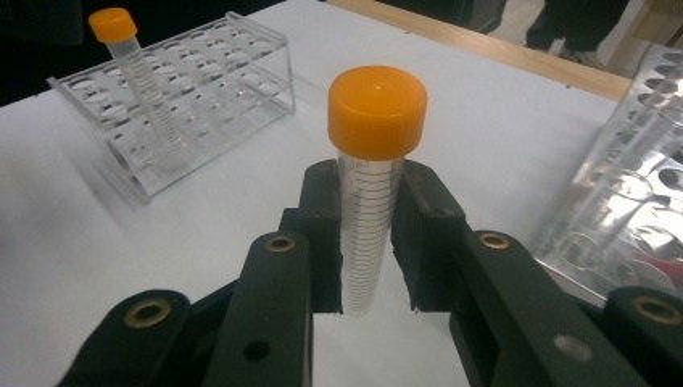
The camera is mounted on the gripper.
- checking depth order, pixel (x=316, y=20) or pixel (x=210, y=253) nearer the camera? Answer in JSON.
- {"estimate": "pixel (x=210, y=253)"}
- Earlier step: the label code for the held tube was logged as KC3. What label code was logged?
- The logged label code was KC3.
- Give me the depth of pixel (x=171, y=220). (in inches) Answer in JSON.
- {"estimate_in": 9.8}
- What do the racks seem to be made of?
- Clear plastic
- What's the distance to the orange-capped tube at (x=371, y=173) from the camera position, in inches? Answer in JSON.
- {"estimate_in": 3.1}
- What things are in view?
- Two capped tubes, two clear racks, a black gripper and a white table are in view.
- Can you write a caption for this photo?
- A robot gripper holds a capped tube above a white table with clear racks.
